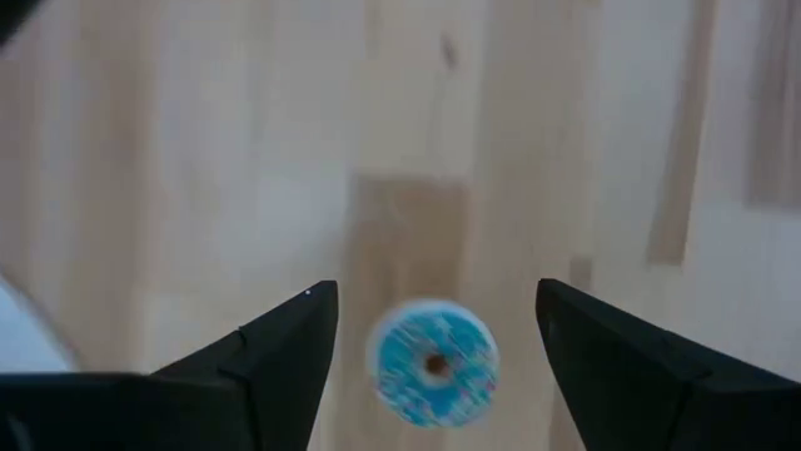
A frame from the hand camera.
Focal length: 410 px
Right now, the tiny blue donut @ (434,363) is 2.0 in from the gripper tips.
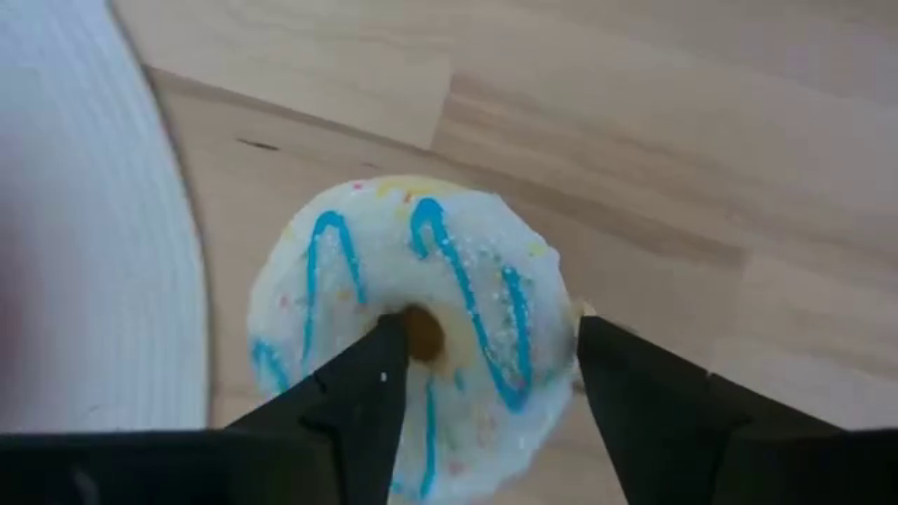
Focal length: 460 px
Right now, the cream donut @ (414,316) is 0.8 in from the gripper tips.
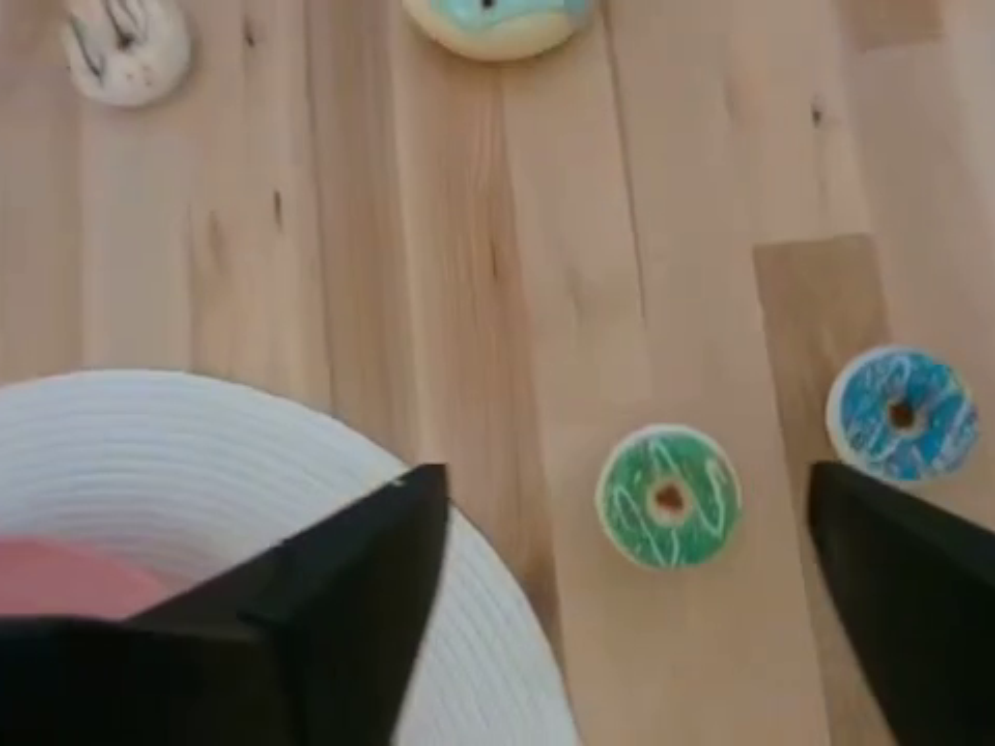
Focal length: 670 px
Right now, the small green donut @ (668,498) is 4.8 in from the gripper tips.
